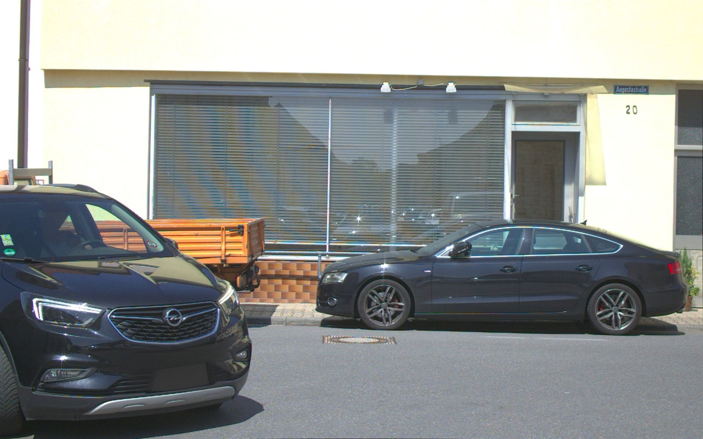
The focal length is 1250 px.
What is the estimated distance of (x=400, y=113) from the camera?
18.3 metres

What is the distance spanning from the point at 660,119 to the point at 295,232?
7061 millimetres

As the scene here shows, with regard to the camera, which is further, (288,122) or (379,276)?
(288,122)

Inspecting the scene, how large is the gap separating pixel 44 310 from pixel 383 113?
1103 centimetres

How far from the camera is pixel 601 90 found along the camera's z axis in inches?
704

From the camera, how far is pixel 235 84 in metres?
18.2

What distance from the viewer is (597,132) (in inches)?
711

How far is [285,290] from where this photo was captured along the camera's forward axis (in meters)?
18.2

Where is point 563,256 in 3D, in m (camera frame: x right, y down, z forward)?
(2.64, 0.50, 15.41)

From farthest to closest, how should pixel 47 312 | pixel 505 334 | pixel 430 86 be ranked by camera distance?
pixel 430 86 → pixel 505 334 → pixel 47 312

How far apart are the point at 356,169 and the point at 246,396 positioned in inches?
552

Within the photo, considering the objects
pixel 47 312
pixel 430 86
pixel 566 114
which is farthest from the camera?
pixel 566 114

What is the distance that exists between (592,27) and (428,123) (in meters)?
4.84

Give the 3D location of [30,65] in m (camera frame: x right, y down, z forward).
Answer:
(-4.65, -2.17, 18.28)

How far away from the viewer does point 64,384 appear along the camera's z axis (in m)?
7.77

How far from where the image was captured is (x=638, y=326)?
15153 mm

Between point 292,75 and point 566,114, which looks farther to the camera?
point 566,114

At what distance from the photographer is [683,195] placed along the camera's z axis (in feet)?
59.2

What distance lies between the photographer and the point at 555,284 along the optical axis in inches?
598

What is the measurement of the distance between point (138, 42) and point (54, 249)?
8801 mm

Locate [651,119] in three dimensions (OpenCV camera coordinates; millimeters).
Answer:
(4348, -1366, 18037)

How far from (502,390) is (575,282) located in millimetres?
5070

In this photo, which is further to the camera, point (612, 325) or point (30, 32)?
point (30, 32)
